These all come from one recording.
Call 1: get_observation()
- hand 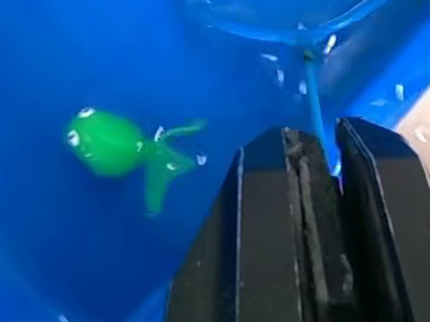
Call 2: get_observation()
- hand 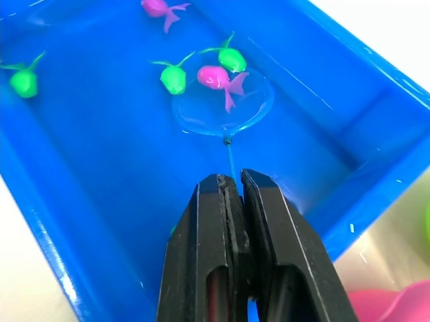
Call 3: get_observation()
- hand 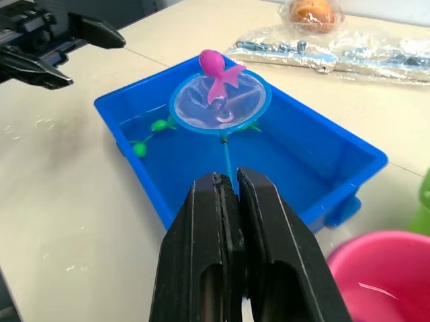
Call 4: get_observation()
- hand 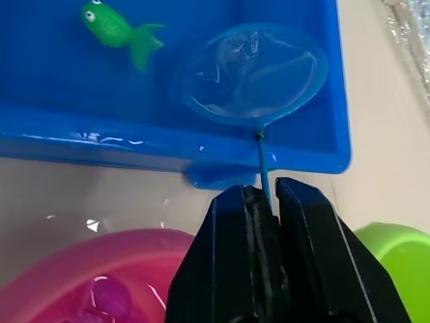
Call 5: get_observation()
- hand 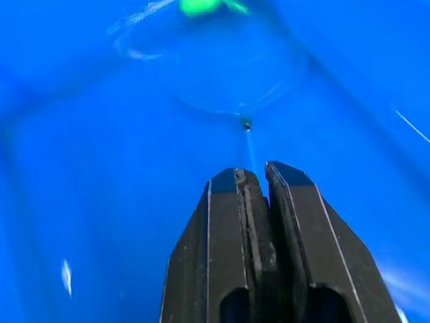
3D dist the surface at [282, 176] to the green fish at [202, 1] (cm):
14.5
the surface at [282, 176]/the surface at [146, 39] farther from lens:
surface at [146, 39]
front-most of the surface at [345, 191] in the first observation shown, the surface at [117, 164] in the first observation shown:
surface at [345, 191] in the first observation shown
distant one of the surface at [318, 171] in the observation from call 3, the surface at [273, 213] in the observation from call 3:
surface at [318, 171] in the observation from call 3
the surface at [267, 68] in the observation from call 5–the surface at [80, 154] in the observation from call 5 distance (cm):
10.2
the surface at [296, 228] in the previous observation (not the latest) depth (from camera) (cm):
6.9
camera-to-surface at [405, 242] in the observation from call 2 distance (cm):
17.8
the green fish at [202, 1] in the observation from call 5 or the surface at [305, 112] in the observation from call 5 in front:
surface at [305, 112] in the observation from call 5
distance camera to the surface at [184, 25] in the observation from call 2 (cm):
22.6
